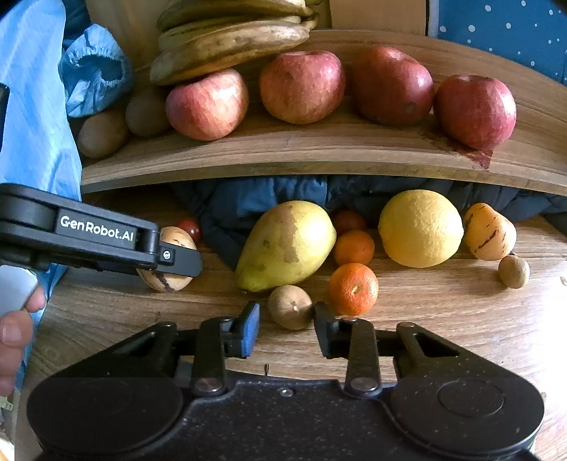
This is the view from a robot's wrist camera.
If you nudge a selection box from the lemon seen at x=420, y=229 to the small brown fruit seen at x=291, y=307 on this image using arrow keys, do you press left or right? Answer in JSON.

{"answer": "left"}

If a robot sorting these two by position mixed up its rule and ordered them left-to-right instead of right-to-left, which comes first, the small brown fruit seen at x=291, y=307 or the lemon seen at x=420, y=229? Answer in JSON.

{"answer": "the small brown fruit"}

